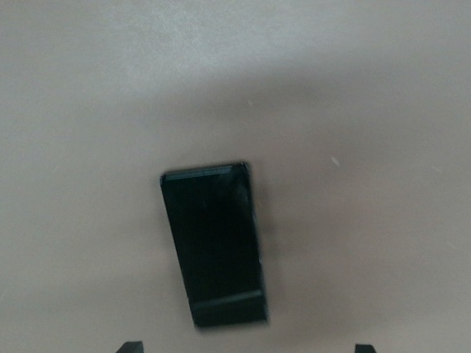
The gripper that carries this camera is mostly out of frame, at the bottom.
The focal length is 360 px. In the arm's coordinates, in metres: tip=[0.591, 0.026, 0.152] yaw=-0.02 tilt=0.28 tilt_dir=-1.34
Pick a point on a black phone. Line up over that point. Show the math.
Black phone: pixel (209, 200)
Going straight down, the gripper lands at: (248, 228)
Gap right in the image: about -0.031 m
Gap up in the image: about 0.026 m
Image right, in the arm's axes = (cos(yaw), sin(yaw)) = (cos(-0.02), sin(-0.02)) = (1.000, -0.020)
Image up, in the arm's axes = (-sin(yaw), cos(yaw)) = (0.020, 1.000)
Move = gap right * image right + gap up * image up = -0.031 * (1.000, -0.020) + 0.026 * (0.020, 1.000) = (-0.030, 0.027) m
Target = tip + move = (0.591, 0.026) + (-0.030, 0.027) = (0.561, 0.053) m
Distance to move = sqrt((-0.030)^2 + 0.027^2) = 0.040 m
Lined up to begin with (within 0.02 m)? 0.040 >= 0.02, so no
